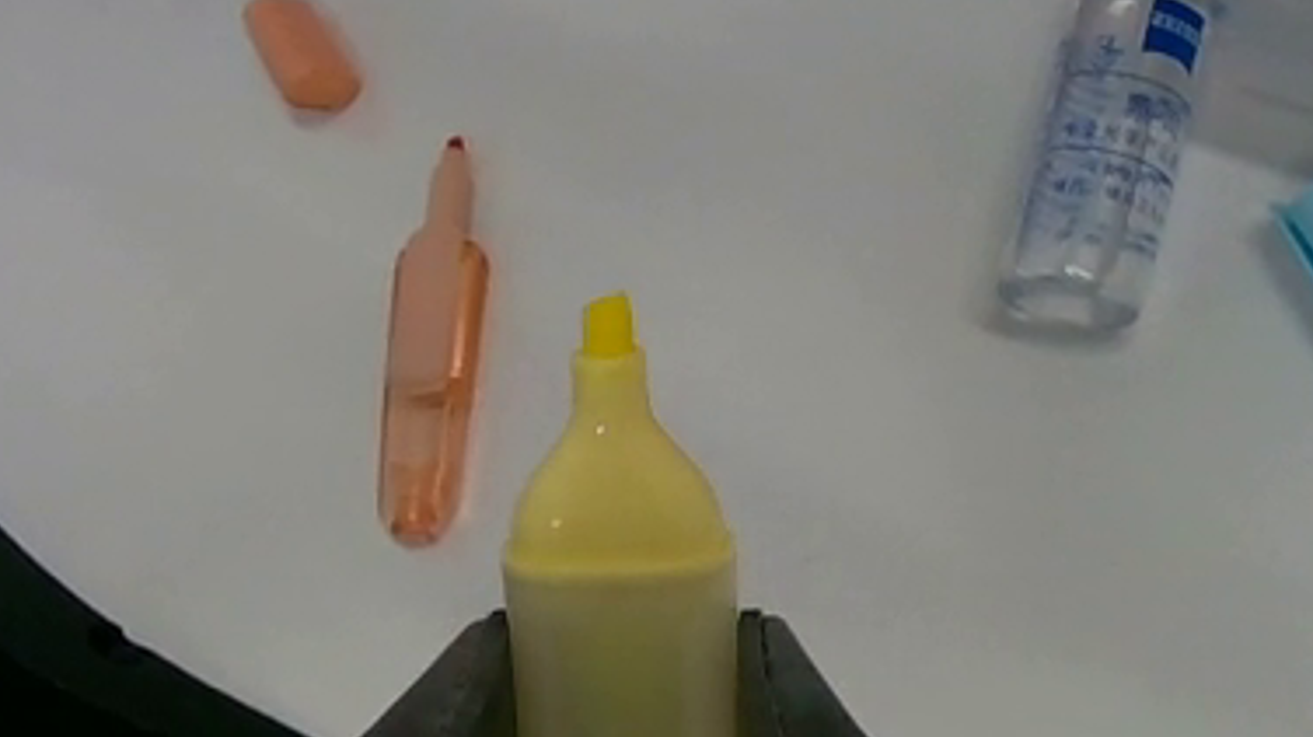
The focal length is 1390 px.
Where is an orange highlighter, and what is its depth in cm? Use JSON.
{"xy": [438, 305], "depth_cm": 37.6}
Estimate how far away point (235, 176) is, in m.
0.440
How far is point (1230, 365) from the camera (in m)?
0.296
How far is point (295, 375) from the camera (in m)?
0.409
